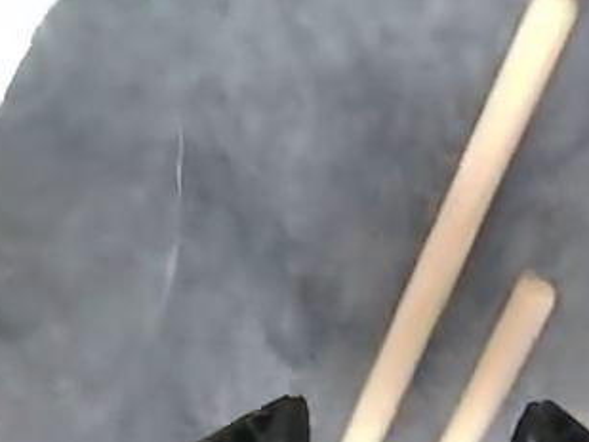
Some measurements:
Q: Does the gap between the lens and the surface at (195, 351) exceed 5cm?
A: Yes.
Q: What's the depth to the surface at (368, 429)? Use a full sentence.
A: The surface at (368, 429) has a depth from the camera of 13.3cm.
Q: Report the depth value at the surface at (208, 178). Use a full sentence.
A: The surface at (208, 178) sits 11.7cm from the camera.
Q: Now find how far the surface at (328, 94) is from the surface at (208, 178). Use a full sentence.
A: The distance separating the surface at (208, 178) and the surface at (328, 94) is roughly 2.0cm.
